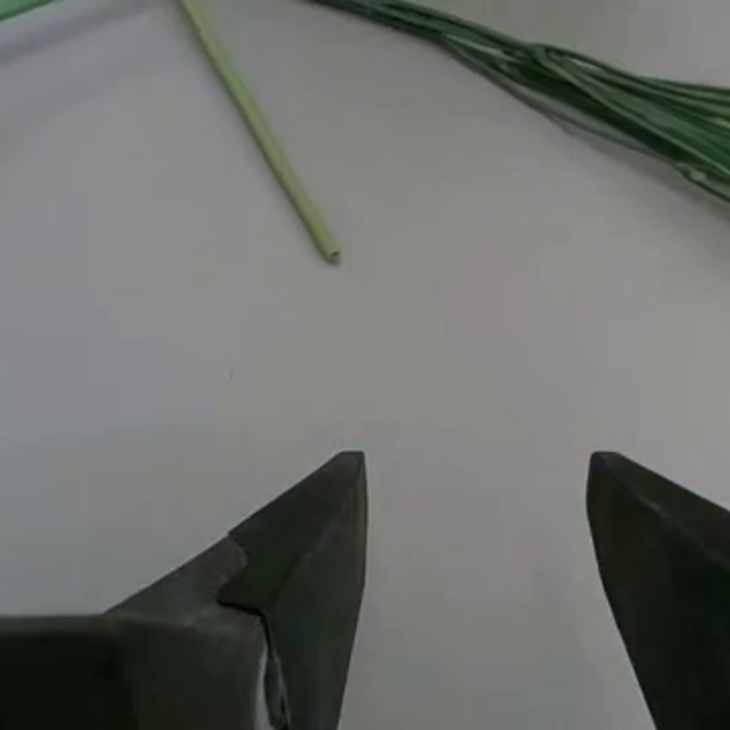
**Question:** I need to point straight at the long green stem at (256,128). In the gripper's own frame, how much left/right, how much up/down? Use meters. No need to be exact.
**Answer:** Left by 0.05m, up by 0.06m

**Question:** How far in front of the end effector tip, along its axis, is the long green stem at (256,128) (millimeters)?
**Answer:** 92mm

